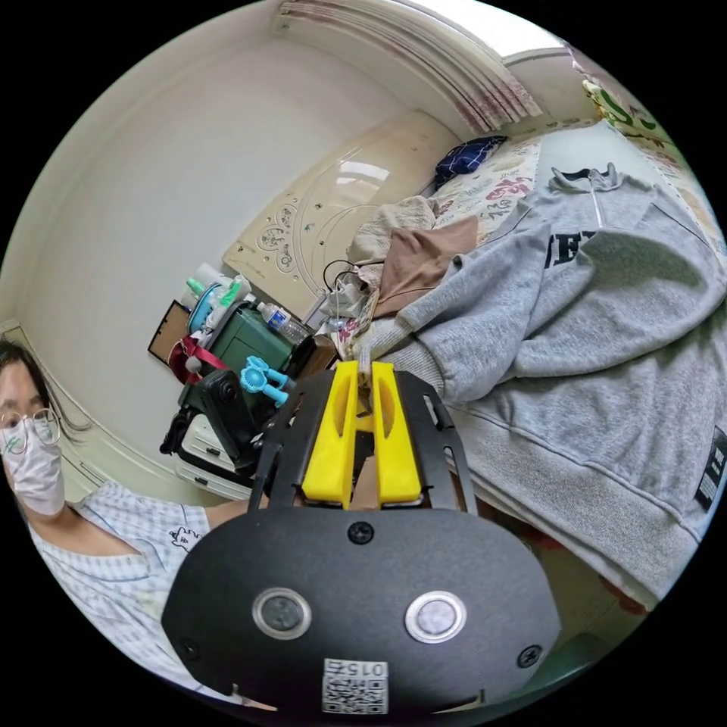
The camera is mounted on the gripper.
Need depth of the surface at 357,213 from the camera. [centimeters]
Estimated at 114.9 cm.
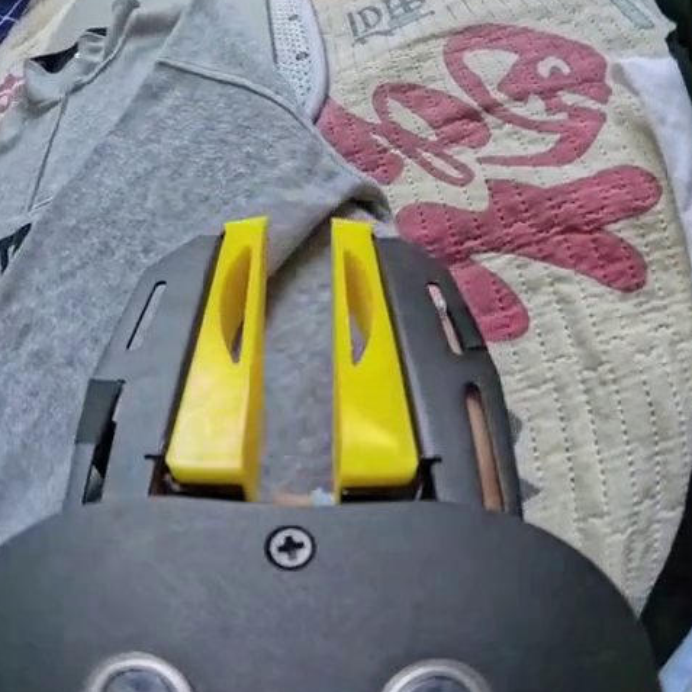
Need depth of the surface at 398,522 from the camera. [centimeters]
Estimated at 5.6 cm.
